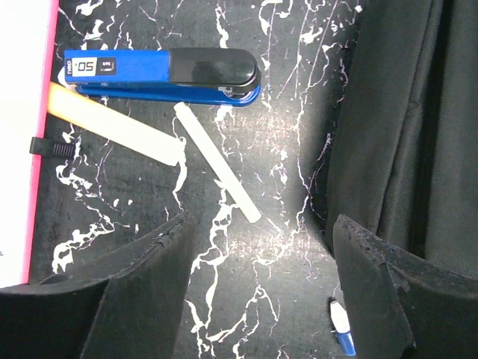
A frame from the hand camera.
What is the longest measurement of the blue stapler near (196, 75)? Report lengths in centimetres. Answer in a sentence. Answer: The object referred to as the blue stapler near (196, 75) is roughly 14.4 cm long.
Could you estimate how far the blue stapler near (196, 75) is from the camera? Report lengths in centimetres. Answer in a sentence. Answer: The distance from the camera to the blue stapler near (196, 75) is 23.0 cm.
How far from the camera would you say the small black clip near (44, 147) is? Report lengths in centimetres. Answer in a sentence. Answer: Seen from the camera, the small black clip near (44, 147) lies at a depth of 24.1 cm.
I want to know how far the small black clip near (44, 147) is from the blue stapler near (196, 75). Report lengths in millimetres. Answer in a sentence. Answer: The estimated distance from the blue stapler near (196, 75) to the small black clip near (44, 147) is 128 mm.
